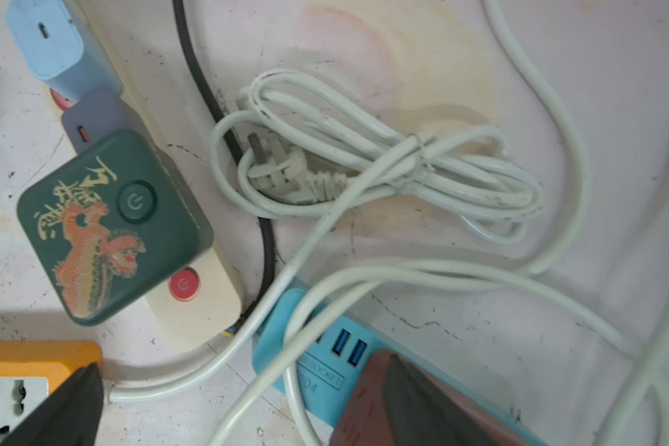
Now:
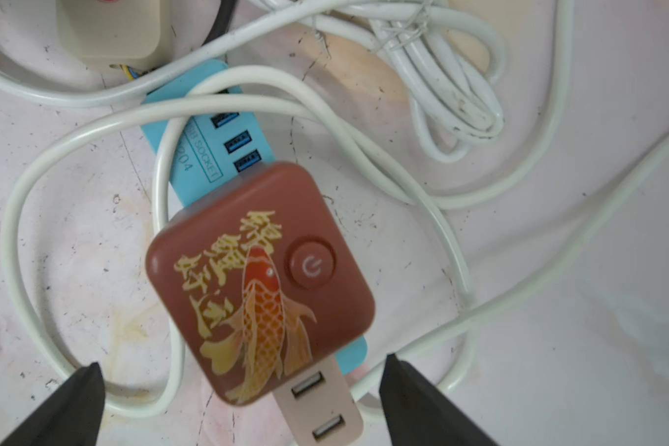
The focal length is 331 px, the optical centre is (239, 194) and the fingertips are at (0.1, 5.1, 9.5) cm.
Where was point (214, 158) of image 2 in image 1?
[329, 368]
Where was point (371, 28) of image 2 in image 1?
[387, 183]
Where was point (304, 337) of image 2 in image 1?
out of view
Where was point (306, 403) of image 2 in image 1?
out of view
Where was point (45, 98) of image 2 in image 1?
[175, 389]
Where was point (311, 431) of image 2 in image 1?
out of view
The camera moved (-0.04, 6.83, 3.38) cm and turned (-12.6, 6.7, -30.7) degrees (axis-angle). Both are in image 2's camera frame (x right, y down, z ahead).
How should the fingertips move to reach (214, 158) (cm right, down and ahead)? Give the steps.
Same point in image 1: (329, 368)
Lens distortion: small, but non-square pixels can throw off triangulation
Depth ≈ 15.4 cm
Right of the camera ≈ -1.2 cm
Down from the camera ≈ -1.5 cm
Offset = (right, down, depth) - fingertips = (-1.2, -1.5, 15.4) - (0.1, 5.1, 9.5) = (-1.3, -6.6, 5.9) cm
Would closing now pinch that exact spot? no
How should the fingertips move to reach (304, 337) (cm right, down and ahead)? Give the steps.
Same point in image 1: out of view, so can't triangulate
Depth ≈ 10.0 cm
Right of the camera ≈ 2.0 cm
Down from the camera ≈ 4.0 cm
Offset = (right, down, depth) - fingertips = (2.0, 4.0, 10.0) - (0.1, 5.1, 9.5) = (1.9, -1.1, 0.5) cm
Would closing now pinch that exact spot? maybe
